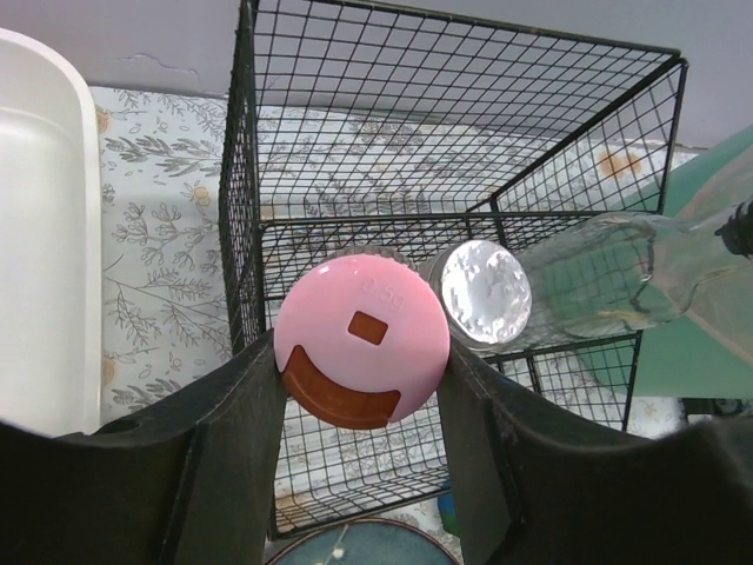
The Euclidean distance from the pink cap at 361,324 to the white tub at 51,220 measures 13in.
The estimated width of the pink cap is 2in.
